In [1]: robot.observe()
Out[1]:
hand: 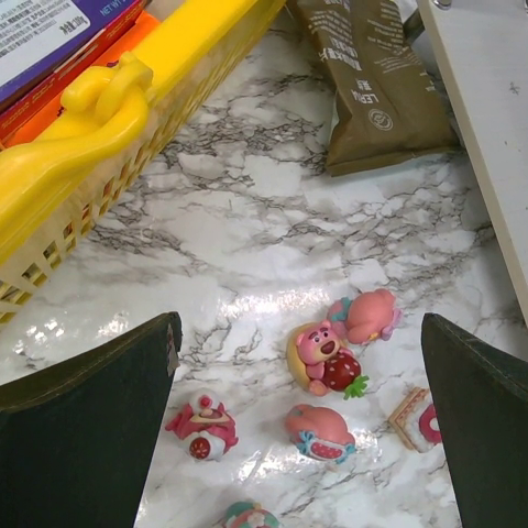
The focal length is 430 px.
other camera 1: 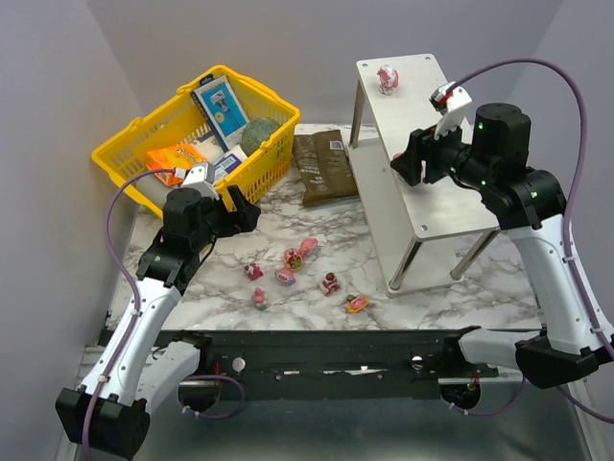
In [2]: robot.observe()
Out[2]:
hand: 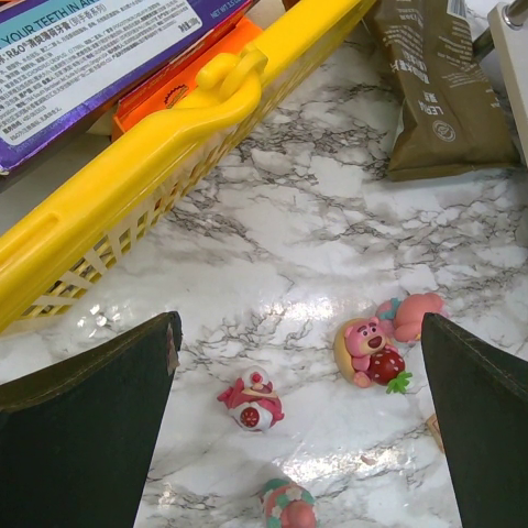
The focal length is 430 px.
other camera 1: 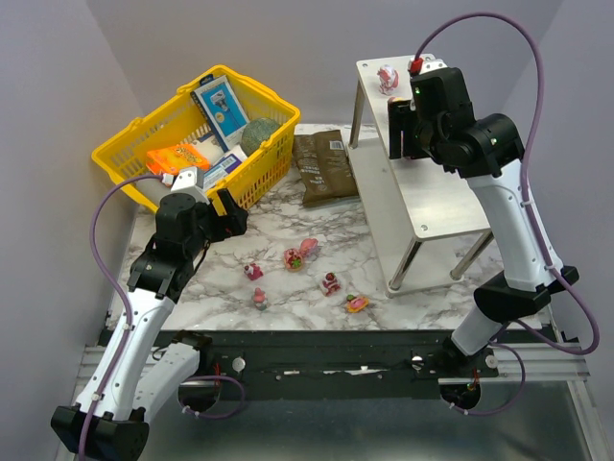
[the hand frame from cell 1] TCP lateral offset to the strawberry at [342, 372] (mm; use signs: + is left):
-26
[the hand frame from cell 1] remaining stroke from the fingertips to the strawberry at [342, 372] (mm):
74
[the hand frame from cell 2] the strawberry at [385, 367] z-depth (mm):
352
